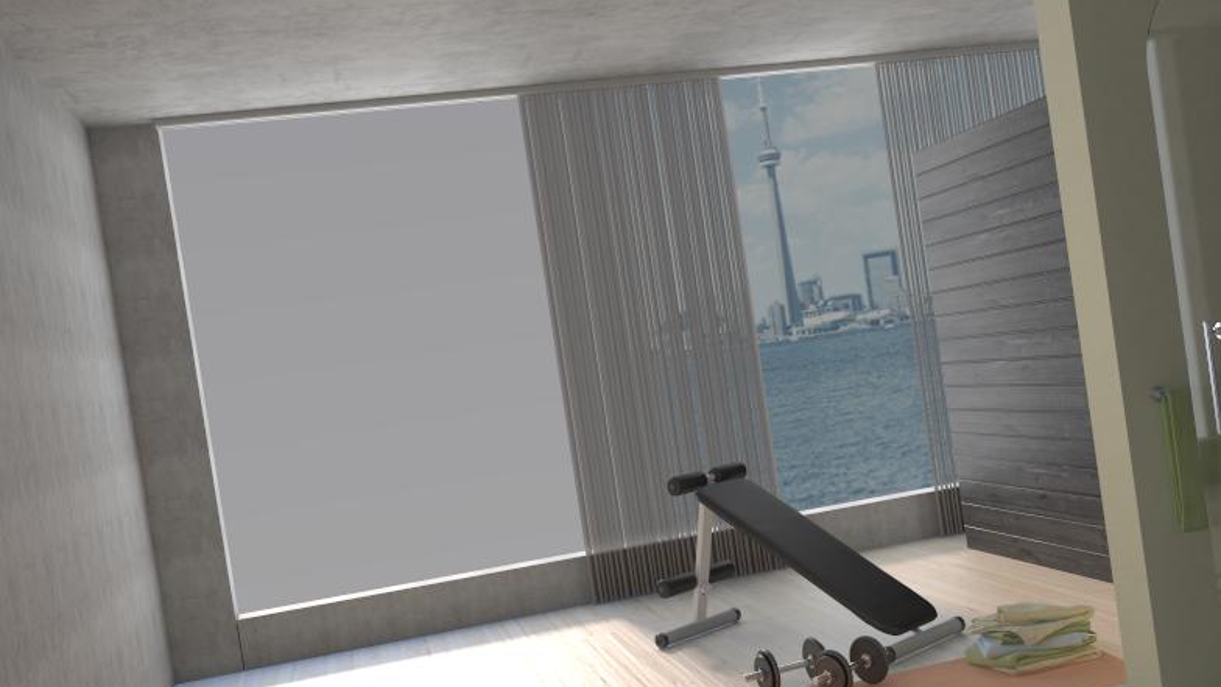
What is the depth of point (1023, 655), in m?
4.925
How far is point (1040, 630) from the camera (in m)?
4.958
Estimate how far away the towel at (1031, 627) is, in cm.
497.6
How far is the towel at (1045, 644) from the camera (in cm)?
498.7
